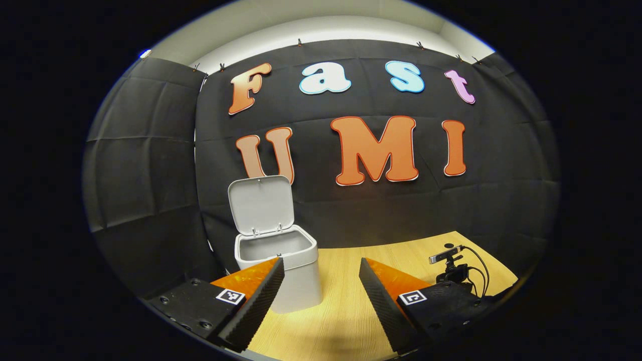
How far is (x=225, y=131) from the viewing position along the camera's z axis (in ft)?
2.47

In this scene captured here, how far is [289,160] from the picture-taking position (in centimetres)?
68.4

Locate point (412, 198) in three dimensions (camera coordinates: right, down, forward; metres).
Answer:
(0.417, 0.074, 0.641)

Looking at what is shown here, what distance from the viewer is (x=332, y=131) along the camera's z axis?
0.63m

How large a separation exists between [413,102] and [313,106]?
17.26 inches

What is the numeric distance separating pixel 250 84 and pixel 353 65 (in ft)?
1.83

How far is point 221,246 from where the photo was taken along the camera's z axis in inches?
31.31

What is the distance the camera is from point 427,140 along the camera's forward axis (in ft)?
1.76

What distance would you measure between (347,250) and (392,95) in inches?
35.20

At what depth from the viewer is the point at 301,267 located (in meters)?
0.36

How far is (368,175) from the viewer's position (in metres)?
0.66

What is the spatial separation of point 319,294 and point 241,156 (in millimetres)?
805

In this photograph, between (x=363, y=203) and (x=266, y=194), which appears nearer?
(x=266, y=194)

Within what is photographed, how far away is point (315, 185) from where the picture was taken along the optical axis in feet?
2.42

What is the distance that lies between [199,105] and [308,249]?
3.627ft

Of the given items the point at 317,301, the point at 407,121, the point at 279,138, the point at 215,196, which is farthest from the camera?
the point at 215,196

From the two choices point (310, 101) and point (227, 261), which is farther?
point (227, 261)

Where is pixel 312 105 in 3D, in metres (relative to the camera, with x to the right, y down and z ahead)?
(-0.037, -0.396, 0.629)

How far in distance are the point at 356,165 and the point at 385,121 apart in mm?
249

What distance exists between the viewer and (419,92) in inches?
19.38

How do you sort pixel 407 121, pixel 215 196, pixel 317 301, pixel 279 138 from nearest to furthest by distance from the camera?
pixel 317 301
pixel 407 121
pixel 279 138
pixel 215 196

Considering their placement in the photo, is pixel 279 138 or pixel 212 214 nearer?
pixel 279 138

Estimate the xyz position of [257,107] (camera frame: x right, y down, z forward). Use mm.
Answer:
(-322, -443, 688)
